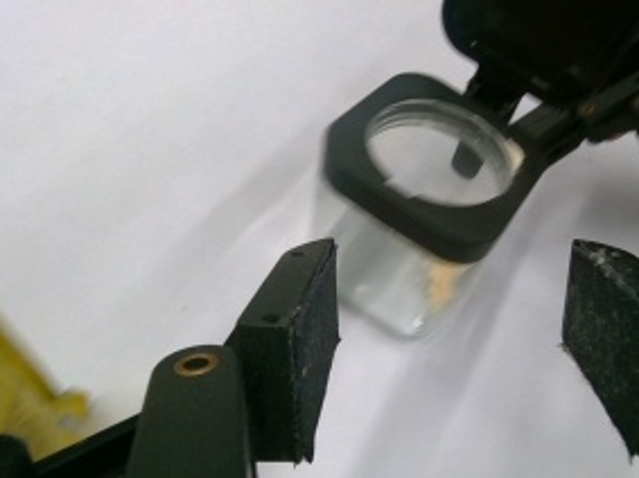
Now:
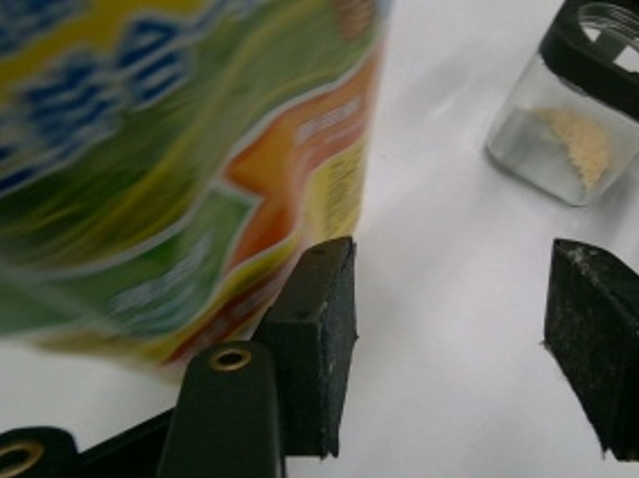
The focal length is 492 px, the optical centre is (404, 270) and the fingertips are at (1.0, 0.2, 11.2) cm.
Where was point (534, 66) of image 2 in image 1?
[323, 186]
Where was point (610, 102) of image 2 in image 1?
[403, 232]
